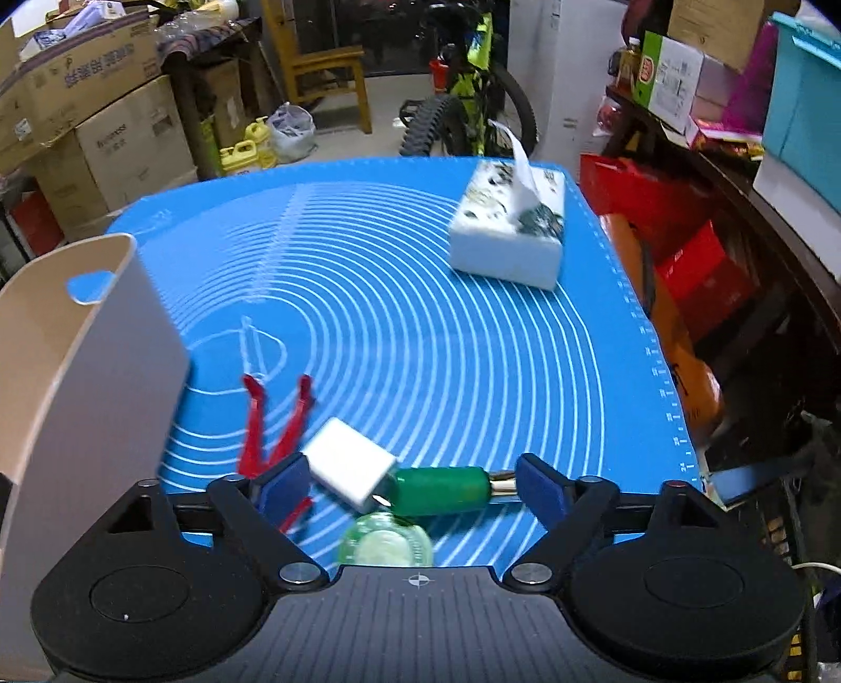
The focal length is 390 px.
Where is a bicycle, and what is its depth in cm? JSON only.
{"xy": [463, 104], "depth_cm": 65.2}
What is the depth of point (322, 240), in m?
0.36
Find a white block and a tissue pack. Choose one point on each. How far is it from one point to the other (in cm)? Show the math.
White block: at (350, 465), depth ≈ 20.6 cm
Tissue pack: at (508, 236), depth ≈ 28.1 cm
Difference across the image ≈ 18.6 cm
Depth difference = 28.1 − 20.6 = 7.5 cm
Total distance = √(difference across the image² + depth difference²) = √(18.6² + 7.5²) = 20.1 cm
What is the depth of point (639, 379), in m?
0.26
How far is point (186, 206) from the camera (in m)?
0.45
